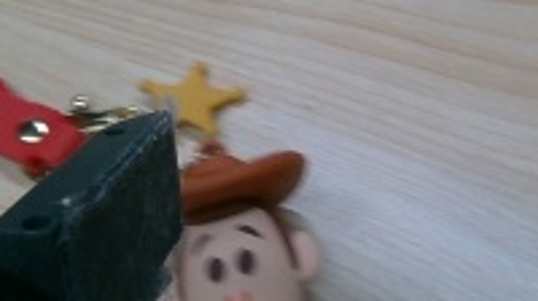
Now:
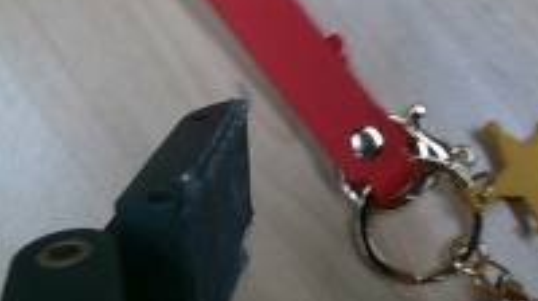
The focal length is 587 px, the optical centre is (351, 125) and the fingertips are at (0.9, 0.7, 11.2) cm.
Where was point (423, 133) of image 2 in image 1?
[91, 114]
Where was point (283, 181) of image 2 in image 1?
out of view
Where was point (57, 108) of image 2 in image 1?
out of view
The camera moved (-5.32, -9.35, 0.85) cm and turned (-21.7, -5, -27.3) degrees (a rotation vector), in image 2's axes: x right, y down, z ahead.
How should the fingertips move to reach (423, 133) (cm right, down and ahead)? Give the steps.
In image 1: (91, 114)
Lens distortion: small
Corrected for the turn = (91, 114) rotated by (21.7, 5, 27.3) degrees = (213, -231)
Shift in y = -231 - 133 = -364 px
Pixels from centre = -231 - 125 = -356 px
Depth = (focal length * move down - pixels from centre * move ahead) / shift = (587 * (-9.35) - (-356) * 0.85) / (-364) = (-5488.45 - (-302.6)) / (-364) = -5185.85 / (-364) = 14.2 cm
Right of the camera = (x - centre x) * depth / focal length = (423 - 351) * 14.2 / 587 = 1.7 cm
Down from the camera = (y - centre y) * depth / focal length = (133 - 125) * 14.2 / 587 = 0.2 cm
From the fingertips = (right, down, depth) - fingertips = (1.7, 0.2, 14.2) - (0.9, 0.7, 11.2) = (0.8, -0.5, 3.0) cm
Would closing now pinch that exact spot? no
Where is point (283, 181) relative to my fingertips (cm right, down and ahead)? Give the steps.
In image 1: out of view, so can't triangulate
Depth ≈ 13.9 cm
Right of the camera = (x - centre x) * depth / focal length = (283 - 351) * 13.9 / 587 = -1.6 cm
Down from the camera = (y - centre y) * depth / focal length = (181 - 125) * 13.9 / 587 = 1.3 cm
From the fingertips = (right, down, depth) - fingertips = (-1.6, 1.3, 13.9) - (0.9, 0.7, 11.2) = (-2.5, 0.6, 2.7) cm
Would closing now pinch that exact spot? no
